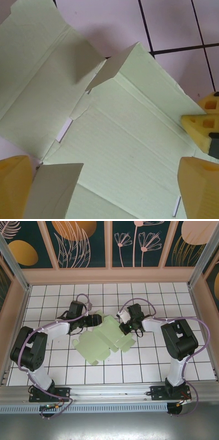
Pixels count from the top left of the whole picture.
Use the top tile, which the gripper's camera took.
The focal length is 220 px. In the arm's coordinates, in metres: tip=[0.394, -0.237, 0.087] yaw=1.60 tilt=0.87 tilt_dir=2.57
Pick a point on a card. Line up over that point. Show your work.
Card: pixel (119, 136)
Where the gripper would land: (44, 154)
Error right in the picture ≈ 0.067 m
Error up in the picture ≈ 0.013 m
Picture right, in the arm's axes = (cos(yaw), sin(yaw)) = (cos(1.60), sin(1.60)) = (-0.029, 1.000)
Picture up, in the arm's axes = (-sin(yaw), cos(yaw)) = (-1.000, -0.029)
Move = error right × picture right + error up × picture up = 0.067 × (-0.029, 1.000) + 0.013 × (-1.000, -0.029) = (-0.015, 0.067) m
Target = tip + move = (0.394, -0.237) + (-0.015, 0.067) = (0.379, -0.170) m
Distance to move = √((-0.015)² + 0.067²) = 0.069 m
Lined up already (within 0.02 m)? 0.069 ≥ 0.02, so no
